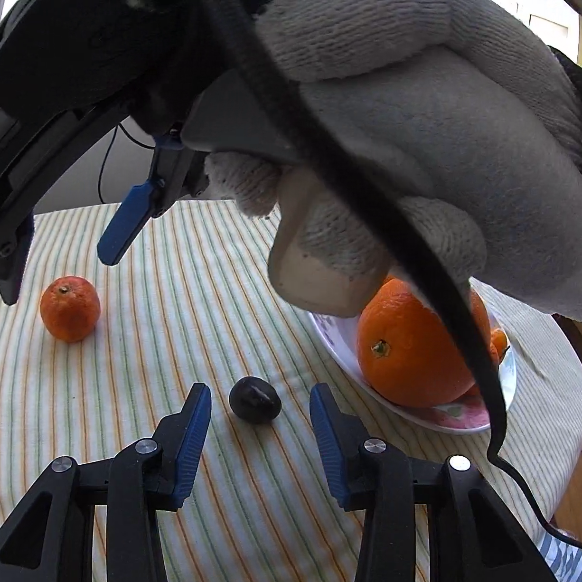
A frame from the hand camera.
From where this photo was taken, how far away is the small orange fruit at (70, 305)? 13.2 centimeters
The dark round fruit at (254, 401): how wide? 2.5 centimeters
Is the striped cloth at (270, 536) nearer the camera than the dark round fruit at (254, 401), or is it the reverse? the striped cloth
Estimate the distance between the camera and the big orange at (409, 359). 10.0 centimeters
